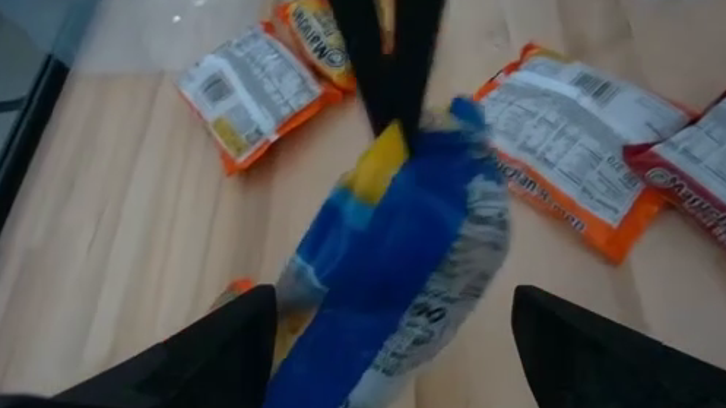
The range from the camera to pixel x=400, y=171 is 10 centimeters.
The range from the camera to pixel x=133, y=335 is 35 centimeters.
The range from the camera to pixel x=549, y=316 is 9 centimeters.
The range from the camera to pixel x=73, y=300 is 38 centimeters.
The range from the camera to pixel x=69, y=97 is 52 centimeters.
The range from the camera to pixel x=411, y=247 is 10 centimeters.
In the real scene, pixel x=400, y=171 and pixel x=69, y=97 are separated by 54 centimeters, point to point.
